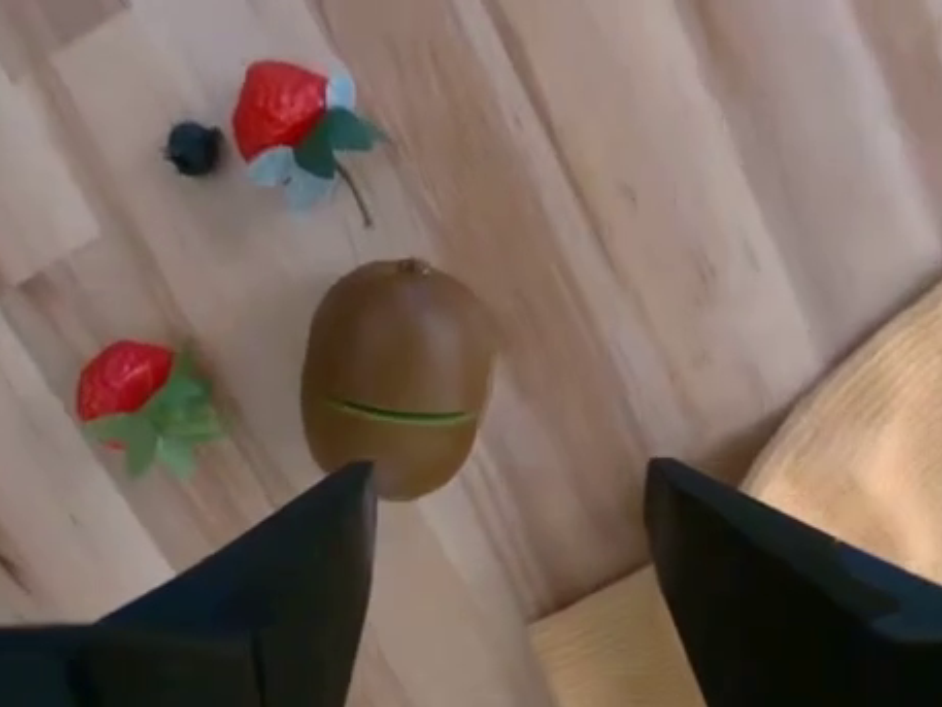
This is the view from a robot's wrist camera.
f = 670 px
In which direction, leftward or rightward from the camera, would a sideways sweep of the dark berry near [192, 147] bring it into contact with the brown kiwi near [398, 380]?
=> rightward
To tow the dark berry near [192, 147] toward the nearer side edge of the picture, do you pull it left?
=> yes
